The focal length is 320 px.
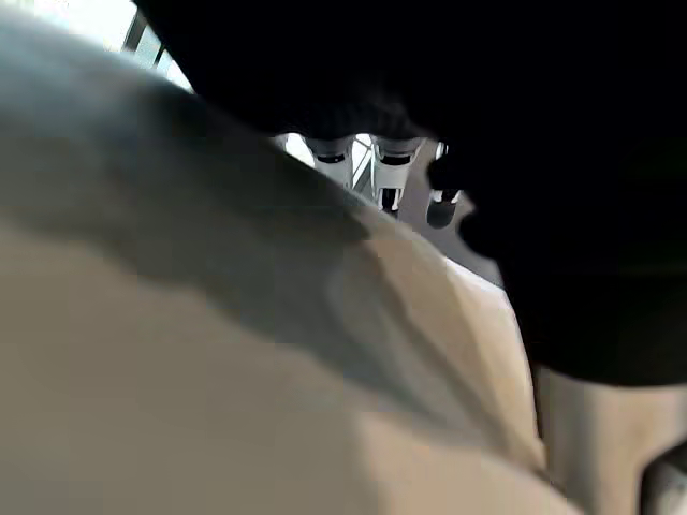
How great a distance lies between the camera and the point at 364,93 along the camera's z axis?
0.068 metres

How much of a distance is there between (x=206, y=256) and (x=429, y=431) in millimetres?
56

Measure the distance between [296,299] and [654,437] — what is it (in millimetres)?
77

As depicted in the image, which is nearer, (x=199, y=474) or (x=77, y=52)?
(x=199, y=474)

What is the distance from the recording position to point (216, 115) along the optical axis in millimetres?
82

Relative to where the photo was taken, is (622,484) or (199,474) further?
(622,484)

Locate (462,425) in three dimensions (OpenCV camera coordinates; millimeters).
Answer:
(24, 35, 72)

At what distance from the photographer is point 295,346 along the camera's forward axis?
2.43 inches

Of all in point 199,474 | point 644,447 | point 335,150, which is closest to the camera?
point 199,474

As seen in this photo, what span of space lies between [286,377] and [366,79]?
0.059m

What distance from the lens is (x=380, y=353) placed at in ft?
0.236

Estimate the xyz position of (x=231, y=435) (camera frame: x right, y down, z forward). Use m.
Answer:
(-0.018, 0.025, 0.048)

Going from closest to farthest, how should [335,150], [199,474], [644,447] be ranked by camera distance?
[199,474]
[644,447]
[335,150]

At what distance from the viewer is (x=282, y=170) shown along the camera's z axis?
0.086 m

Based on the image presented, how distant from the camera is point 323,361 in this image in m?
0.063

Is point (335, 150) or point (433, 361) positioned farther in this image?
point (335, 150)

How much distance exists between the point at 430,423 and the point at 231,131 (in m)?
0.083

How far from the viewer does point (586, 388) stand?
6.5 centimetres

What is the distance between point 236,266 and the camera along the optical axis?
0.212 ft

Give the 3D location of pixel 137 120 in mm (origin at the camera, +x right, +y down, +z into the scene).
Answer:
(-47, -32, 71)

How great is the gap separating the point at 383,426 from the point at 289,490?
0.020 metres

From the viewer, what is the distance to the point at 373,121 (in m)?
0.081
